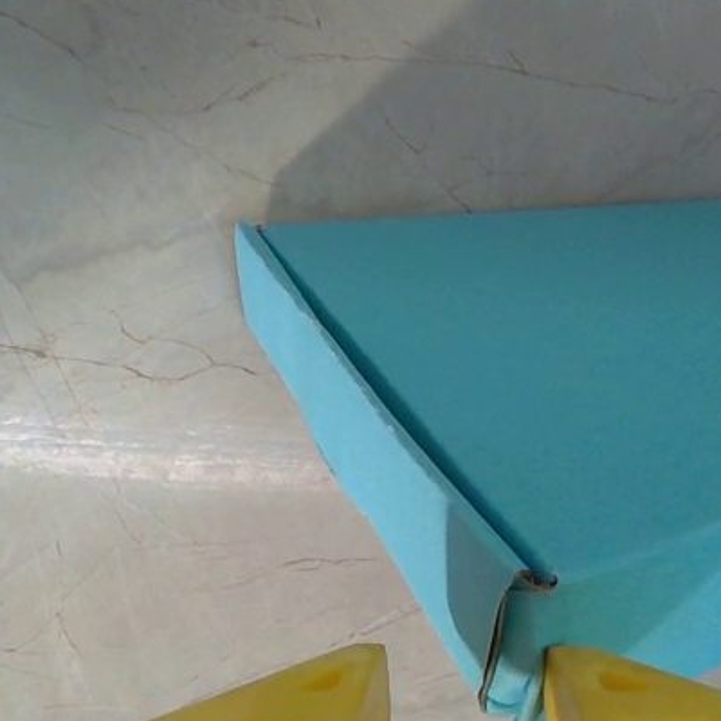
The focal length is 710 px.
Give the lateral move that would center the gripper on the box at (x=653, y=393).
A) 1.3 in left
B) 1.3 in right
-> B
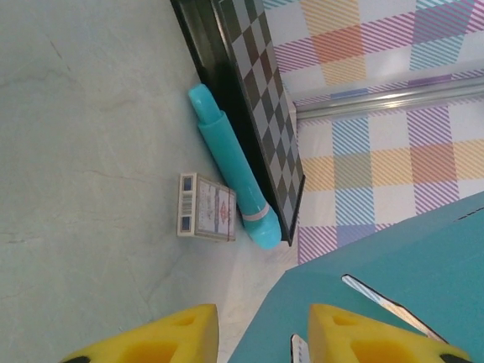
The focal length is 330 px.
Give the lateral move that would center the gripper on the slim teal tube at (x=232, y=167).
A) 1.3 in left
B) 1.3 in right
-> A
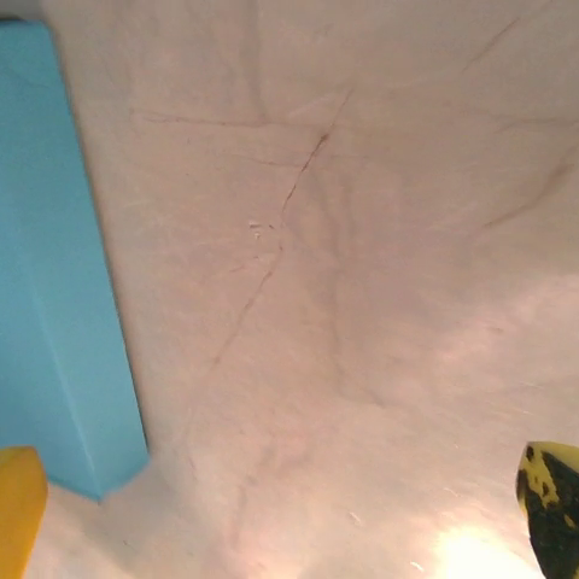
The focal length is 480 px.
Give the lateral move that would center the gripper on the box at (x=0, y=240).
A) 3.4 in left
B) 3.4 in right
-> A
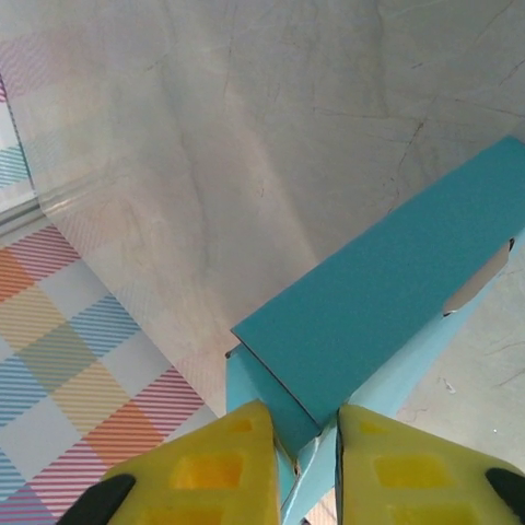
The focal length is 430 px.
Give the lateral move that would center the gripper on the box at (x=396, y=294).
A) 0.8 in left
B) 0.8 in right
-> B
